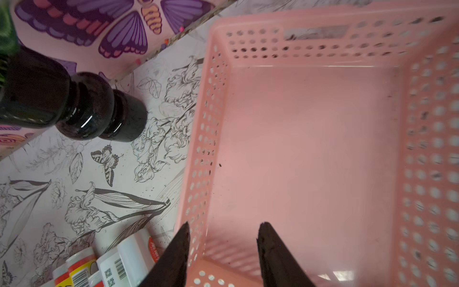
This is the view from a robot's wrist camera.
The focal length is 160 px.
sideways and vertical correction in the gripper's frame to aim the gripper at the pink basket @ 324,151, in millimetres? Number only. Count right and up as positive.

(138, -26)

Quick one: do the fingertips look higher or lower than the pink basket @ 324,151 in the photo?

lower

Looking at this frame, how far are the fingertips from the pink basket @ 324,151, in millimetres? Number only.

194

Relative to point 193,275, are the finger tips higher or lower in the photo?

higher

